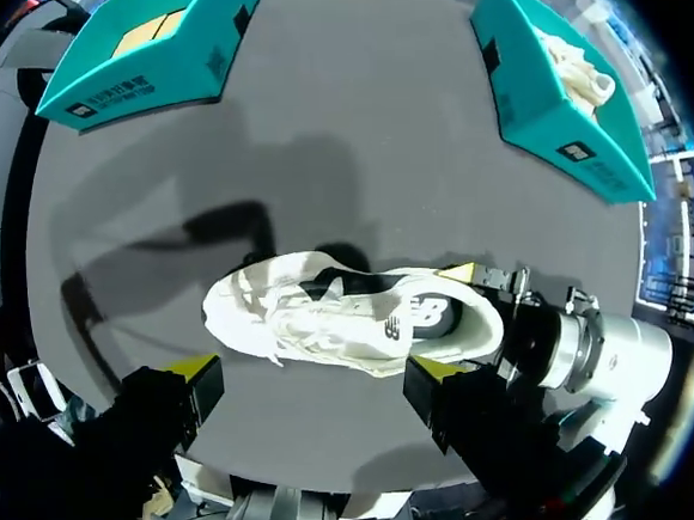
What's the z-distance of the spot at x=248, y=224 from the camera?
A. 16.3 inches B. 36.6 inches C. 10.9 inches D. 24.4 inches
C.
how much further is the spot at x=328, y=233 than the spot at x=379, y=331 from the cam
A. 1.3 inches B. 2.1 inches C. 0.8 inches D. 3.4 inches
D.
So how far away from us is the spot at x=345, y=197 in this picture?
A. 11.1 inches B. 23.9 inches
A.
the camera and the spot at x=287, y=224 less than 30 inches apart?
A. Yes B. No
A.
